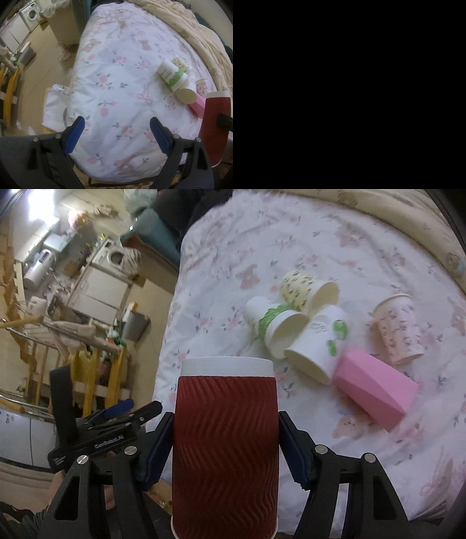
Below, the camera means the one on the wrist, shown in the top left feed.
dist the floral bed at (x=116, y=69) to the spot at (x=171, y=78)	0.157 m.
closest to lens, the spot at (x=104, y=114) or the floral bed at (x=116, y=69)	The spot at (x=104, y=114).
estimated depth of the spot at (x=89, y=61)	0.220 m.
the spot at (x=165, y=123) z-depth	0.216 m.
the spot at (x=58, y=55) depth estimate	0.798 m.
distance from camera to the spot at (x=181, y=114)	0.229 m.
